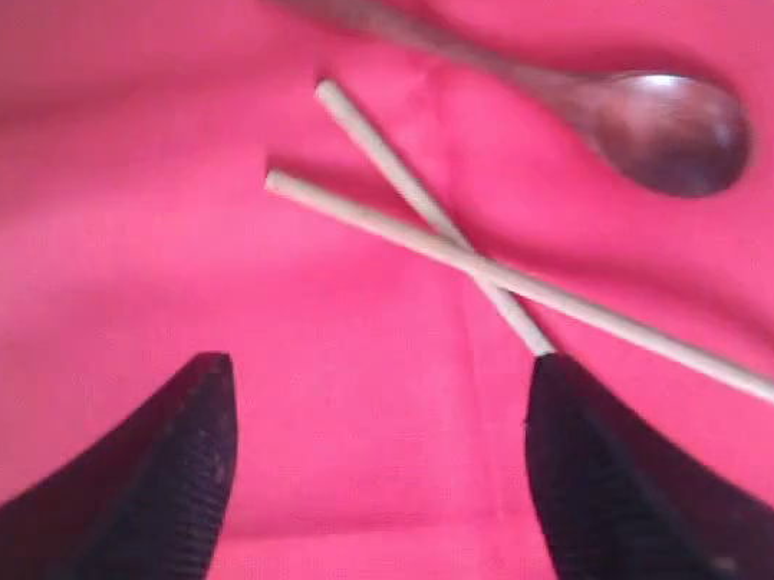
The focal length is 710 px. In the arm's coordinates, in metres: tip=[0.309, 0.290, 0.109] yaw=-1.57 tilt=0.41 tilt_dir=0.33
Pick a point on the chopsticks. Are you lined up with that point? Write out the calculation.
Chopsticks: at (474, 266)
Spot straight below the gripper: (425, 319)
Offset right in the image ~ 0.016 m
Offset up in the image ~ 0.019 m
Image right, in the arm's axes = (cos(yaw), sin(yaw)) = (cos(-1.57), sin(-1.57)) = (0.001, -1.000)
Image up, in the arm's axes = (-sin(yaw), cos(yaw)) = (1.000, 0.001)
Move = offset right * image right + offset up * image up = 0.016 * (0.001, -1.000) + 0.019 * (1.000, 0.001) = (0.019, -0.016) m
New position = tip + move = (0.309, 0.290) + (0.019, -0.016) = (0.328, 0.274) m
Distance to move = sqrt(0.019**2 + (-0.016)**2) = 0.025 m
Lined up (within 0.02 m)? 0.025 >= 0.02, so no
